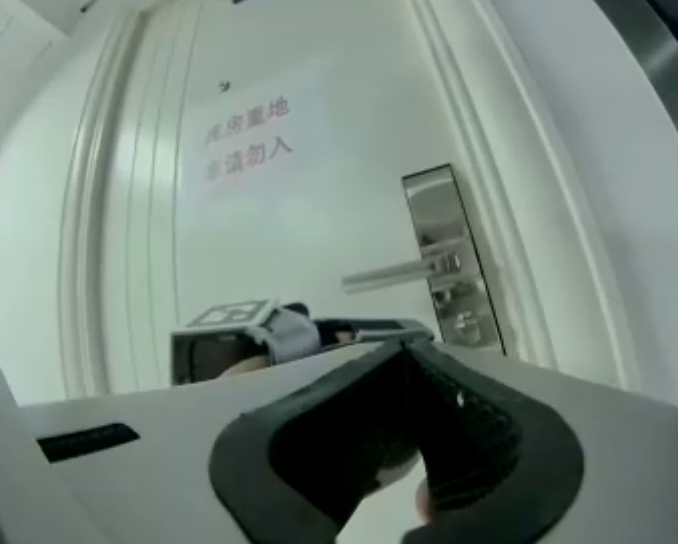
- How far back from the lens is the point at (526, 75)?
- 0.277 meters
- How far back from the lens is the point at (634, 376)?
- 0.227 meters
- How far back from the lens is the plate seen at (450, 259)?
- 0.360 meters
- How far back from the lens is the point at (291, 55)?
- 0.484 meters
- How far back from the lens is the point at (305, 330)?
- 0.198 meters
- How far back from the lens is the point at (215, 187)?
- 0.520 meters
